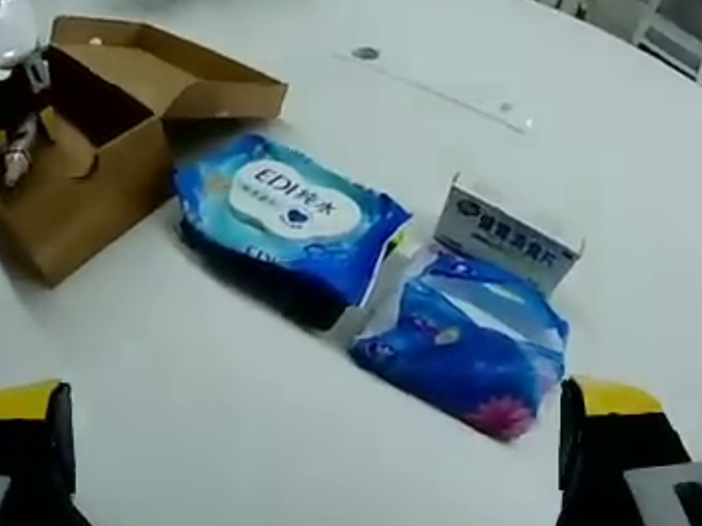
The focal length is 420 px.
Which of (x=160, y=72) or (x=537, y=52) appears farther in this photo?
(x=537, y=52)

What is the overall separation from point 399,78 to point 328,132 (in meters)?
0.16

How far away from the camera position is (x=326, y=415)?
272 mm

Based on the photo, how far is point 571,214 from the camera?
39.6cm

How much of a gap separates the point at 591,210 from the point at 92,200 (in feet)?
1.58

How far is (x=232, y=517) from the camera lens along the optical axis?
225 mm

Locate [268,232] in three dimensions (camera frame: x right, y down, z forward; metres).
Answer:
(-0.059, -0.022, 0.299)

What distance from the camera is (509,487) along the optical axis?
0.25 meters

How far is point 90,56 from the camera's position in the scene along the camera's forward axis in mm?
384

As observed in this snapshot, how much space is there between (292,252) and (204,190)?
0.10 meters

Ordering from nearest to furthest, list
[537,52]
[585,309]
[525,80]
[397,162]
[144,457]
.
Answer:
[144,457] < [585,309] < [397,162] < [525,80] < [537,52]

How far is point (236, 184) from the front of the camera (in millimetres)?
327

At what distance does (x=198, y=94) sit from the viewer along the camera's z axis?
30.8 cm

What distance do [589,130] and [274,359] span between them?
1.623 feet

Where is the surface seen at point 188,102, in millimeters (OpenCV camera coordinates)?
(-132, -129, 307)

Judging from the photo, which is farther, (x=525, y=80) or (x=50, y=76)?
(x=525, y=80)

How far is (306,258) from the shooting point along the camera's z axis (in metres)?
0.29

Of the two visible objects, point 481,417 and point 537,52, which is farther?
point 537,52

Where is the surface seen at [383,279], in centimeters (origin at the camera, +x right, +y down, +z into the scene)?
(2.6, 1.4, 33.6)

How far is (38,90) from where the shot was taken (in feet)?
1.14

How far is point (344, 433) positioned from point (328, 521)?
2.44 inches

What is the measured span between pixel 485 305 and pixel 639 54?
2.859 feet

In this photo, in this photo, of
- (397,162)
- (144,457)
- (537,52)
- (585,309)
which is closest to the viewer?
(144,457)
